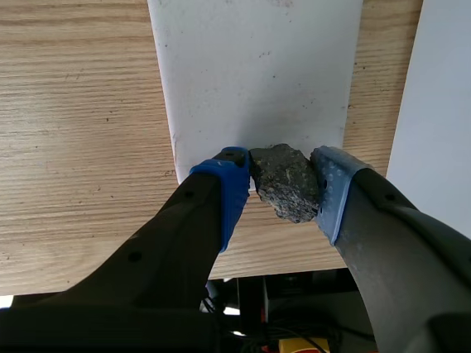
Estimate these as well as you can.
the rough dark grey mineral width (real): 2.3 cm
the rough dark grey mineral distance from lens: 12.1 cm
